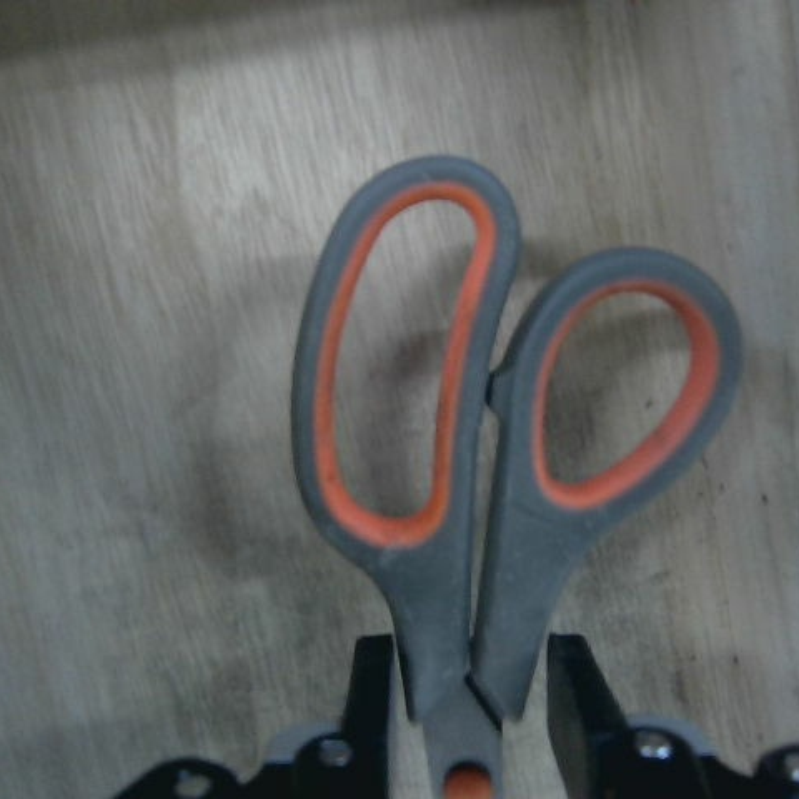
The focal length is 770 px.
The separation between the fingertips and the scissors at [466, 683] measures 0.8 inches.
